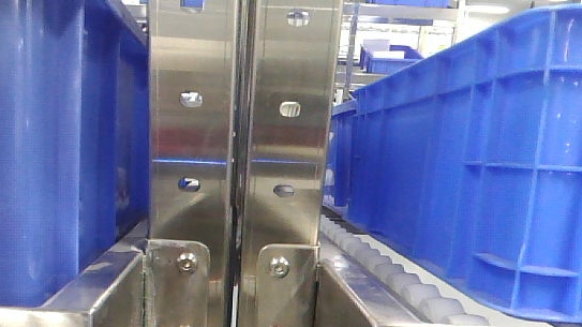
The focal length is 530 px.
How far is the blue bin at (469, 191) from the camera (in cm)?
32.9
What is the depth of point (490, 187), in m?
0.310
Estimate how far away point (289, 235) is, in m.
0.326
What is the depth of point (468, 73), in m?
0.335
